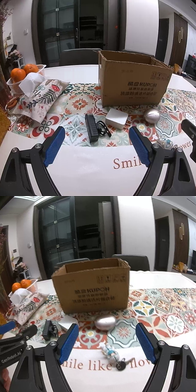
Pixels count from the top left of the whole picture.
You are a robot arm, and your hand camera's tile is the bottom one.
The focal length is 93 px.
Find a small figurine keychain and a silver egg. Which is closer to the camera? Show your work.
Small figurine keychain: at (110, 353), depth ≈ 17.0 cm
Silver egg: at (105, 322), depth ≈ 24.2 cm
Comparison: 17.0 < 24.2
Closer: small figurine keychain
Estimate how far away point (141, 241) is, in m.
1.192
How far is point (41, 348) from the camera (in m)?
0.064
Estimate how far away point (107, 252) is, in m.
1.511
